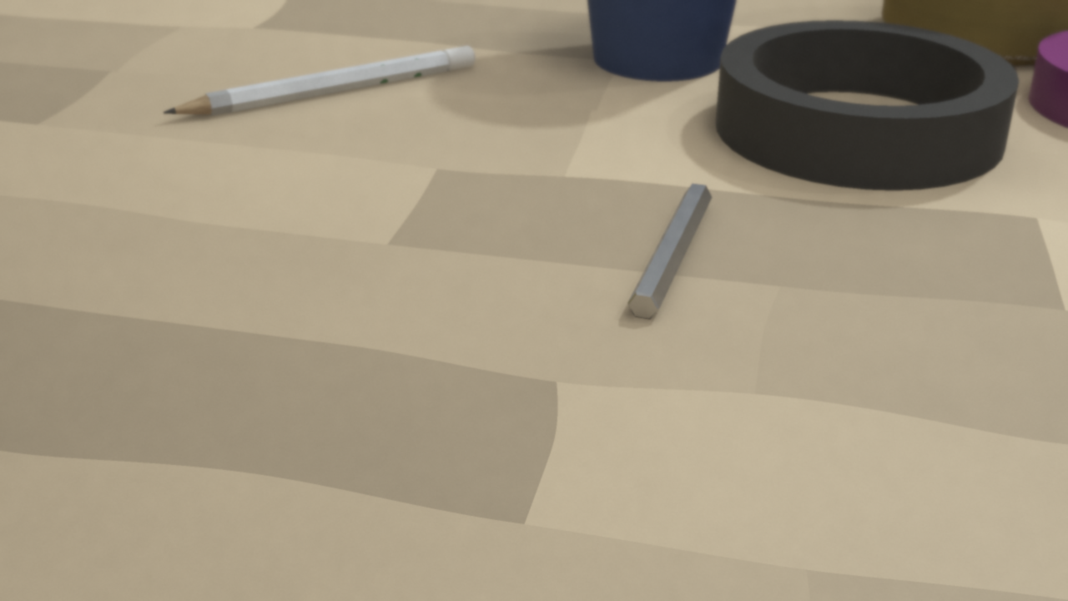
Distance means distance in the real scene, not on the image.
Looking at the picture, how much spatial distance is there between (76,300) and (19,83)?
17.7 cm

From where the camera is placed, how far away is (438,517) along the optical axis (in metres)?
0.26

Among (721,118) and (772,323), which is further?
(721,118)

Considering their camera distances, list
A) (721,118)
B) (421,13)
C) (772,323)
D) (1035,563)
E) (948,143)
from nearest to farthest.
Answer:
(1035,563)
(772,323)
(948,143)
(721,118)
(421,13)

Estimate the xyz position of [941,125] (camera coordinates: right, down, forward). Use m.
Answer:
(0.124, -0.053, 0.395)

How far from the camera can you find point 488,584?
247 mm

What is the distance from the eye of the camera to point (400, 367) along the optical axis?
313 millimetres

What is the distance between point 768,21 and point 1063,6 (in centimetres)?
11.8

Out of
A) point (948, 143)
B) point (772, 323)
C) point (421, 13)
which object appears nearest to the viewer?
point (772, 323)

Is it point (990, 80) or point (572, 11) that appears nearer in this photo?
point (990, 80)

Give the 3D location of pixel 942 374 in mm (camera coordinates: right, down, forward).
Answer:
(98, 18, 312)

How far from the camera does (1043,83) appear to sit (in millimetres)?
458

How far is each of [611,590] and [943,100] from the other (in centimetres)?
28.0

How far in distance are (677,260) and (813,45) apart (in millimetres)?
156

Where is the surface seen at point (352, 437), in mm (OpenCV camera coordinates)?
(-40, 30, 288)

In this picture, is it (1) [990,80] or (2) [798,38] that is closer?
(1) [990,80]

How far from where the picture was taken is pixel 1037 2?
0.49m

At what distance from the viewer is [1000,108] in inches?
15.99

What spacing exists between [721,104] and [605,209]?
7.3cm

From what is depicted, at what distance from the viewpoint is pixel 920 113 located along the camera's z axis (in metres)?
0.40

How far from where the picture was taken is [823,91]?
1.570 feet

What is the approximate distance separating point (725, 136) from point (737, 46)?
3.7cm

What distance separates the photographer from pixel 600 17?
0.49 metres
